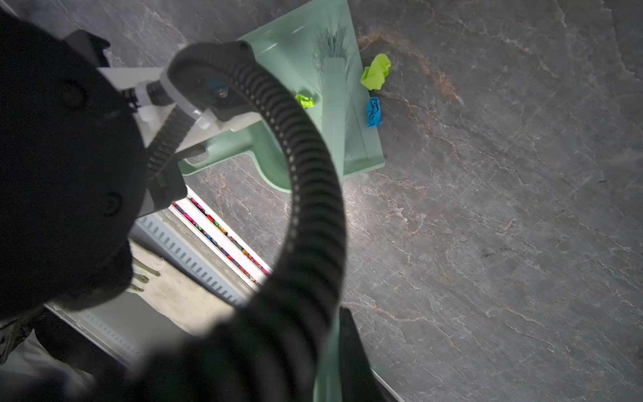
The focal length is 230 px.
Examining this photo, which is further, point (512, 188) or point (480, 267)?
point (480, 267)

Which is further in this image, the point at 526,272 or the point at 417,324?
the point at 417,324

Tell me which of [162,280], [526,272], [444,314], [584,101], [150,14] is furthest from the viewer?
[162,280]

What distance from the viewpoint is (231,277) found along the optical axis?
362mm

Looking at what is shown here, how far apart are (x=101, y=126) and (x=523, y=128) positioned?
27.9 cm

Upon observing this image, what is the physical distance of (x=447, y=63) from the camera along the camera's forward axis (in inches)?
7.66

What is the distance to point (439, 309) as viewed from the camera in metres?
0.300

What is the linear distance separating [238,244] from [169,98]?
265 millimetres

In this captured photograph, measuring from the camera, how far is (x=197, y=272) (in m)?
0.373

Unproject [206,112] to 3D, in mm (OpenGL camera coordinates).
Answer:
(-57, 36, -108)

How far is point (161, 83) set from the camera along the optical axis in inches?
3.83

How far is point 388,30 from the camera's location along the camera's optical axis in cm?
19.4

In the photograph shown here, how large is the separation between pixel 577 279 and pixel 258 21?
41.6 cm

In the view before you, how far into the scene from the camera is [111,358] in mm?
595

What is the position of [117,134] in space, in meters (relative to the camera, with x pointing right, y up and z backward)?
(-0.062, 0.017, -0.067)

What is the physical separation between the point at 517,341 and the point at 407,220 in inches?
8.73

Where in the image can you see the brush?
(334, 114)

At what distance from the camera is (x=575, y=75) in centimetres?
18.0
